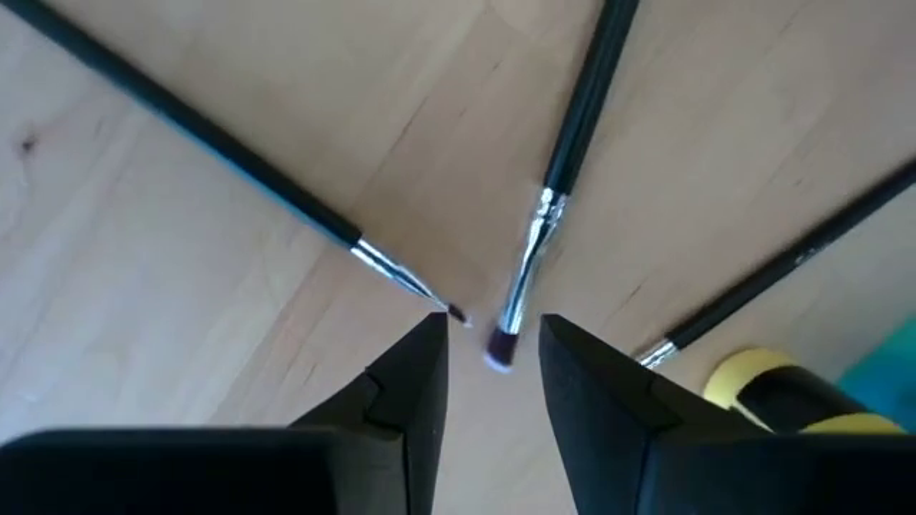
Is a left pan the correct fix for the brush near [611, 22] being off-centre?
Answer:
No.
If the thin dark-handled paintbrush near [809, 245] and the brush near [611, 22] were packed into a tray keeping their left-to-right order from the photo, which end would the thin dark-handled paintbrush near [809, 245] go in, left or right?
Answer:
Right.
